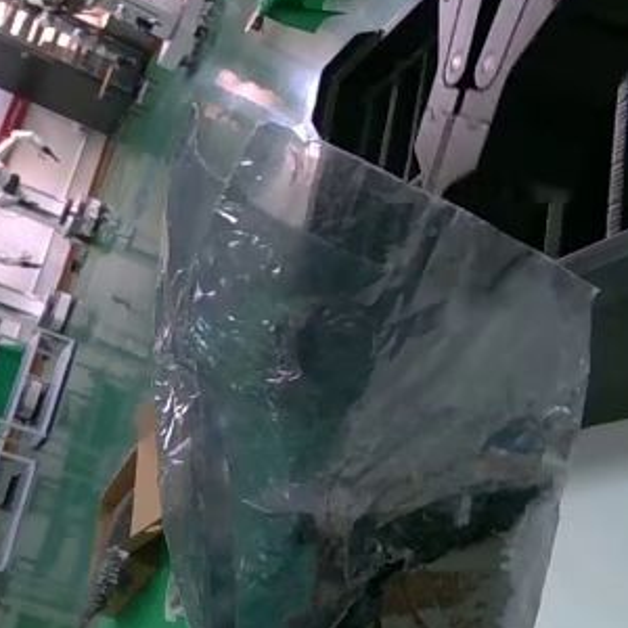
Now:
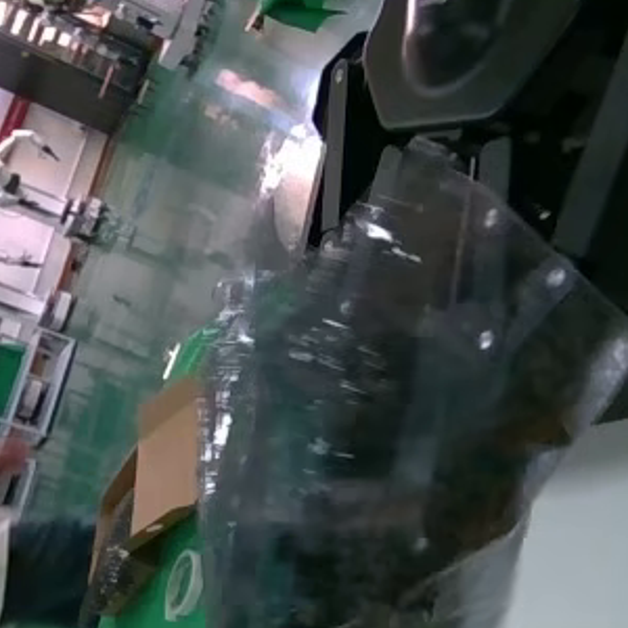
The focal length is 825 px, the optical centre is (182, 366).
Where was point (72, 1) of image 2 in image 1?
[71, 1]
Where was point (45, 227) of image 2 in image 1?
[44, 227]
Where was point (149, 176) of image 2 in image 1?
[148, 177]
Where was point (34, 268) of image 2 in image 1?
[33, 269]
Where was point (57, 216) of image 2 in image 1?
[56, 217]
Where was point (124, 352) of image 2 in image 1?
[124, 353]
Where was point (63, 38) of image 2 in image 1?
[63, 39]
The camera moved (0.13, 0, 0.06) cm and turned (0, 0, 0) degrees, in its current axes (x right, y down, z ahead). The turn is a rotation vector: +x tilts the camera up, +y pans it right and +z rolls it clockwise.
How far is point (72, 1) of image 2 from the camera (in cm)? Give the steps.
In image 1: (71, 1)
Lens distortion: small
Without the rotation = (71, 1) rotated by (0, 0, 0) degrees = (71, 1)
Shift in x = 71 - 72 = -1 px, too small to triangulate
Depth by eye ≈ 694.2 cm
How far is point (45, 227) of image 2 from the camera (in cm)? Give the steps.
In image 1: (44, 227)
Lens distortion: small
Without the rotation = (44, 227) rotated by (0, 0, 0) degrees = (44, 227)
Shift in x = 44 - 45 = -1 px, too small to triangulate
Depth by eye ≈ 822.6 cm
